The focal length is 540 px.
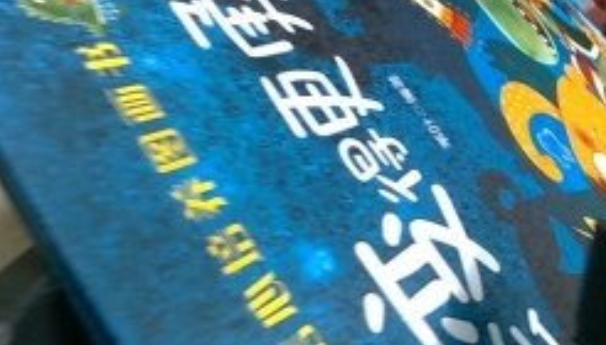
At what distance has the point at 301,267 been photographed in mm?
76

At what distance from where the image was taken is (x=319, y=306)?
0.074m

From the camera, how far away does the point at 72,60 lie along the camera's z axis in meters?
0.077

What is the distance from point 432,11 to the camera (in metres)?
0.175

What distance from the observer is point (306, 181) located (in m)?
0.087

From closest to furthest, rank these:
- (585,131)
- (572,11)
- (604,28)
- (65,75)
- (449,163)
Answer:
(65,75) < (449,163) < (585,131) < (572,11) < (604,28)

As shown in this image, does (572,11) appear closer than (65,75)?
No

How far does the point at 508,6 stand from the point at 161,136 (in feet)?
0.614

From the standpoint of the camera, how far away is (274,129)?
9.0 cm

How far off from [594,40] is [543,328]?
209 millimetres

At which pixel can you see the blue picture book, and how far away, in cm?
(299,158), 8.9 cm

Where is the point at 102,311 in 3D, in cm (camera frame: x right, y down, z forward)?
(-2.2, 1.5, 5.8)

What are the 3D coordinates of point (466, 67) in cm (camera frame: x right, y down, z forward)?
(4.9, -3.1, 16.3)

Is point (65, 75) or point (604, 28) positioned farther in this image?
point (604, 28)

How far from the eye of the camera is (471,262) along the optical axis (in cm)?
9.7

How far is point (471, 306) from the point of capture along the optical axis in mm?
90

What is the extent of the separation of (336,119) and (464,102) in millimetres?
58

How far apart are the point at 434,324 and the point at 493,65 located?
11.7 centimetres
